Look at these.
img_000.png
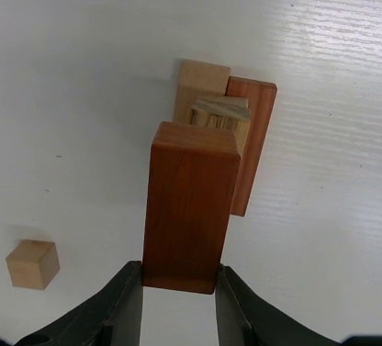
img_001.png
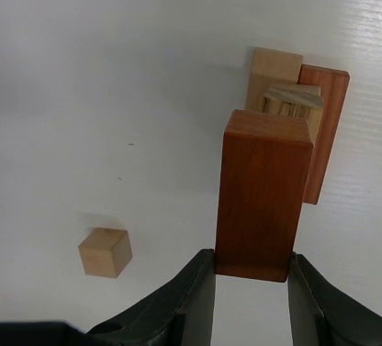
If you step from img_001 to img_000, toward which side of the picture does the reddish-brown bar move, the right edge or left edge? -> left edge
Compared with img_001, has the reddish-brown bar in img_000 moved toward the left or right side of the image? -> left
